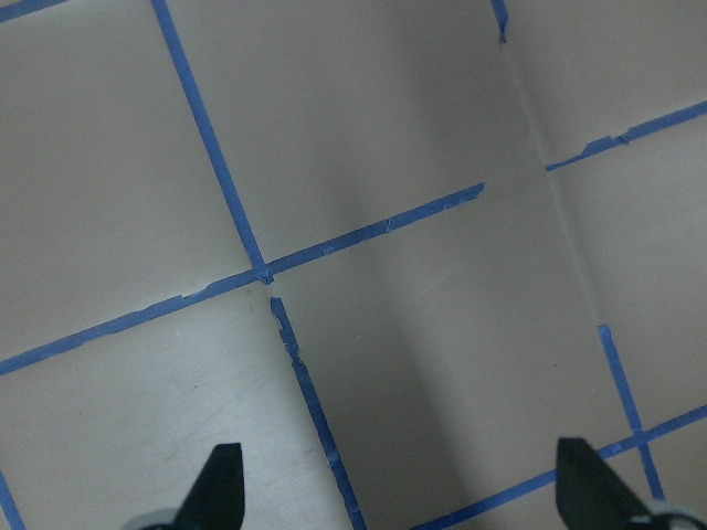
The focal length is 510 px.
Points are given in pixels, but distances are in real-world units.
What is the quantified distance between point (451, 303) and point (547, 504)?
187 mm

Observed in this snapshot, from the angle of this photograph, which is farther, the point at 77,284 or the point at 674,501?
the point at 674,501

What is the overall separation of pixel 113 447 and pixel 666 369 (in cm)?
44.8

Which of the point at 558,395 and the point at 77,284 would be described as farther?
the point at 558,395

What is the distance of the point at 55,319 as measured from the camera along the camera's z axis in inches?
14.99

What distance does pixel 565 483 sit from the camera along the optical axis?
13.9 cm

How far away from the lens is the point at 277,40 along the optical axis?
15.20 inches

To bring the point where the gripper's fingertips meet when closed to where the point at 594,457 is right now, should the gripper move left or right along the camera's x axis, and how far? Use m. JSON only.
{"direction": "right", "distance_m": 0.048}

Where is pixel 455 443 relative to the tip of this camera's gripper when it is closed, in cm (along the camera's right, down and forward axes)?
(6.6, 8.6, 25.1)

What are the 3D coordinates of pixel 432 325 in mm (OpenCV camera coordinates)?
(59, 48, 406)

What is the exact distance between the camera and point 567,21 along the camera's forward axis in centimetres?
40.5

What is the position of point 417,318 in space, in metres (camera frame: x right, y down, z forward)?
(0.046, 0.043, 0.405)

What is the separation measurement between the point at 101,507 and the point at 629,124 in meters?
0.513

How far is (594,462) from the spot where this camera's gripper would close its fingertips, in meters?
0.058

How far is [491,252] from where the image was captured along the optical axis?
0.407m

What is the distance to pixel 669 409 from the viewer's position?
16.79 inches

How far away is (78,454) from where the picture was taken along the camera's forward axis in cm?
38.6

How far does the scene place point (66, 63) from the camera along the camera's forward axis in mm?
373

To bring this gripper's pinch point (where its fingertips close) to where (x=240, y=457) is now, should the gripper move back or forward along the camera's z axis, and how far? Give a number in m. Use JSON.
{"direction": "back", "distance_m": 0.018}

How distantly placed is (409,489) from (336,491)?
0.192ft

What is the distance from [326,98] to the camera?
0.391 m

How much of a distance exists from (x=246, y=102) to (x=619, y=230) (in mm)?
313

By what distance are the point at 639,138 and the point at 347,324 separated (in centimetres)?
28.0

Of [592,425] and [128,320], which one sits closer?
[128,320]

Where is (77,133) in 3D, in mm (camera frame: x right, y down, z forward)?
(-207, -97, 376)
